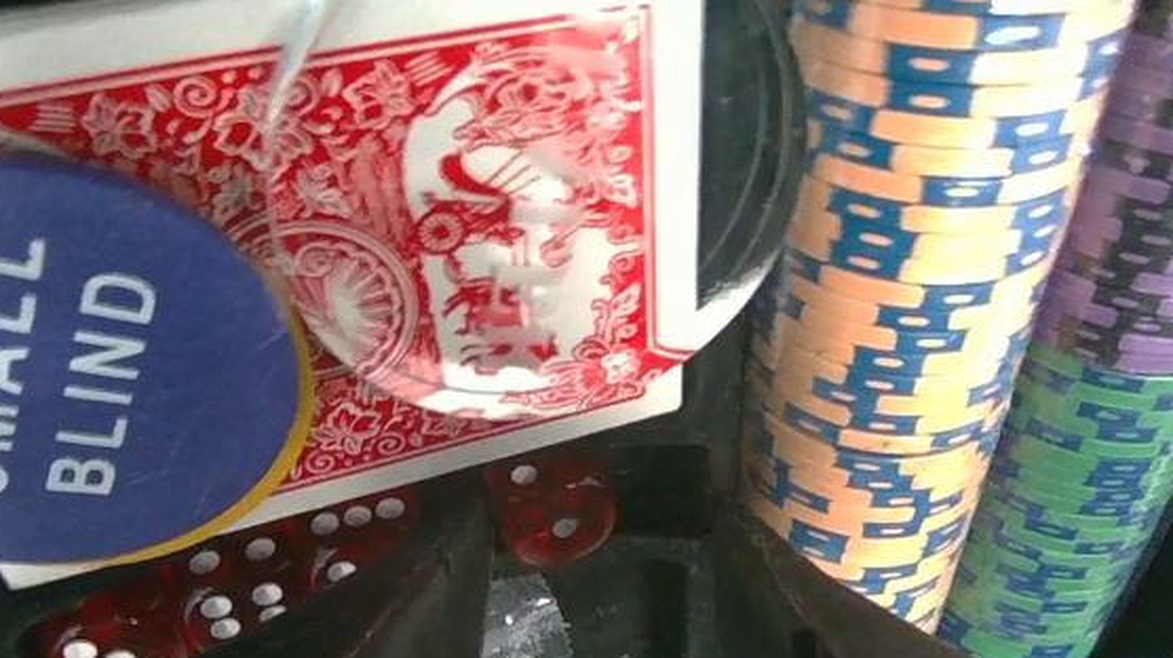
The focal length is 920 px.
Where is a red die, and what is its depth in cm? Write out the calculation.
Pixel: (549, 486)
Edge pixels: (501, 519), (612, 495)
Size in the image = sqrt((612 - 501)**2 + (519 - 495)**2) = 114 px
Real size ~ 1.7 cm
Depth = focal length * real size / size in the image = 920 * 1.7 / 114 = 13.7 cm
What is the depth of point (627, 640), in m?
0.195
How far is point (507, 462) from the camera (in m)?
0.132
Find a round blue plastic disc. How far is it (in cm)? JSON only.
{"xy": [20, 380], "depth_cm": 8.7}
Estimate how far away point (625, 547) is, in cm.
15.5
